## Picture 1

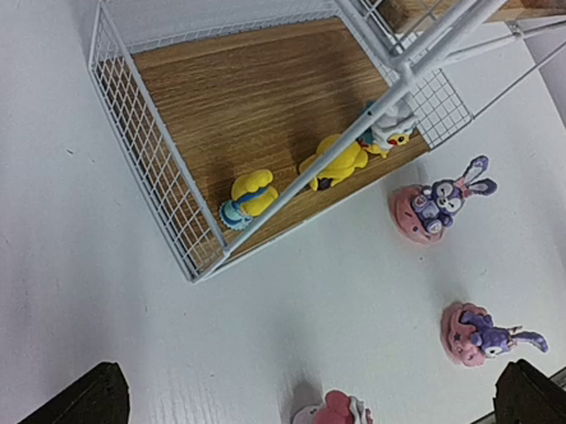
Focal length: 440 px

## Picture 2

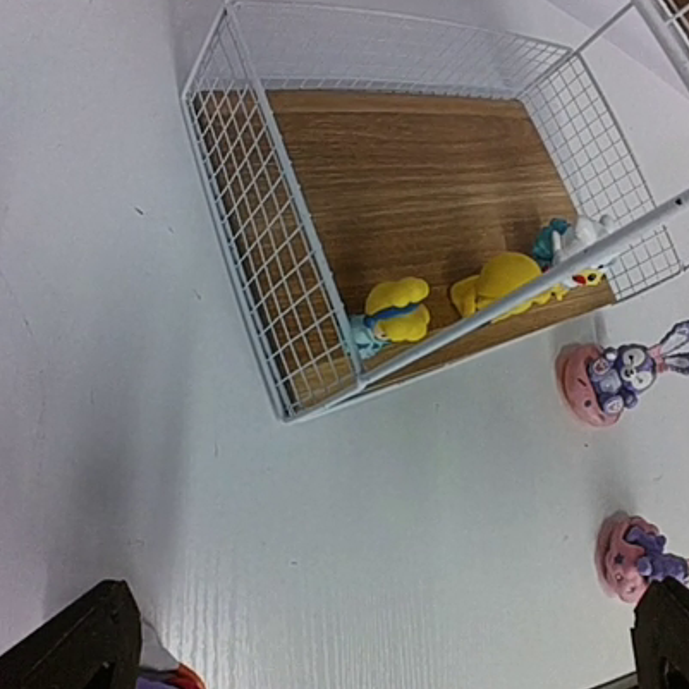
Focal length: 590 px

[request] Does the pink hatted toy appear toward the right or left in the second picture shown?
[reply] Right
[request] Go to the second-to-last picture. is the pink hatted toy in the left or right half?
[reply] Right
